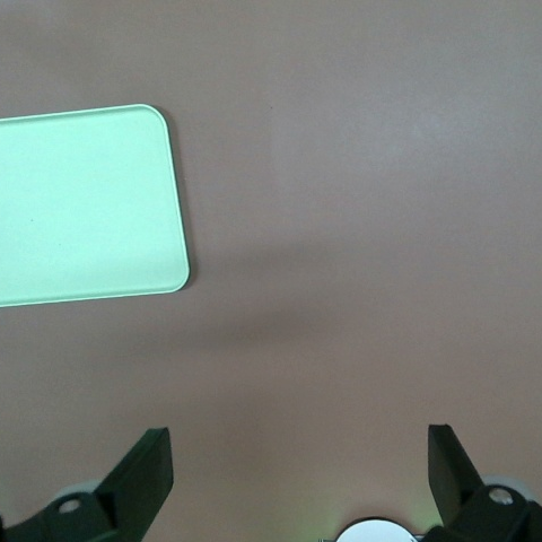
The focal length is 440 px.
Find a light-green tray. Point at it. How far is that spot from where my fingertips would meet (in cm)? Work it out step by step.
Where the fingertips would meet: pixel (300, 431), depth ≈ 16.4 cm
Light-green tray: pixel (73, 213), depth ≈ 63.1 cm
Forward = object depth − fingertip depth = 63.1 − 16.4 = 46.7 cm
Right of the fingertips ≈ -36.0 cm
Down from the fingertips ≈ -14.5 cm
Total distance = √(forward² + right² + down²) = √(46.7² + (-36.0)² + (-14.5)²) = 60.7 cm
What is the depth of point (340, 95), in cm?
58.9
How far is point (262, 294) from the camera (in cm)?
65.0
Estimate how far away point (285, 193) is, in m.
0.619
